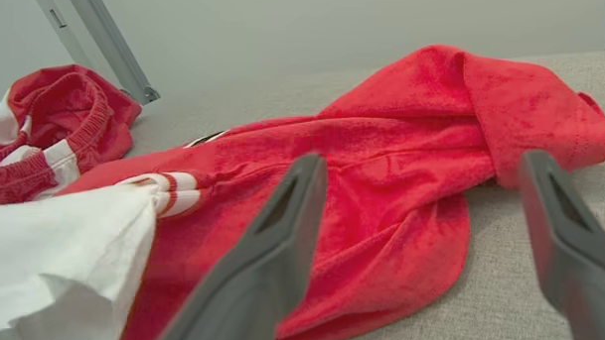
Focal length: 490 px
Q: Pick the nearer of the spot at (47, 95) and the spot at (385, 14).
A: the spot at (47, 95)
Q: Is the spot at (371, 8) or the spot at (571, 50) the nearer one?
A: the spot at (571, 50)
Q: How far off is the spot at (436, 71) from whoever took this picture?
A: about 26.1 centimetres
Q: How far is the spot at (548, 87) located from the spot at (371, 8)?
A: about 59.2 centimetres
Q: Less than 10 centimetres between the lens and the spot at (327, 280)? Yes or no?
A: no
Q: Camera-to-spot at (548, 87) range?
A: about 23.7 centimetres
